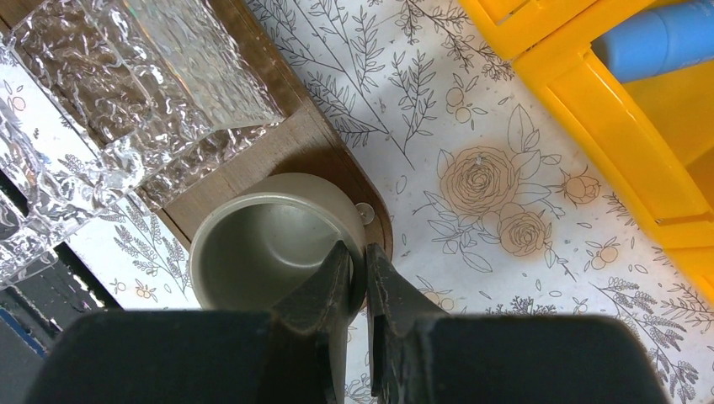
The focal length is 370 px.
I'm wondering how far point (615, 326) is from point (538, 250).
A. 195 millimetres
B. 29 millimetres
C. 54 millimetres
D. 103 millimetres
A
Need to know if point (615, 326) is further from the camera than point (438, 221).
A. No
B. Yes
A
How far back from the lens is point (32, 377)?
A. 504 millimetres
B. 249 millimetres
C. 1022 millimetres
B
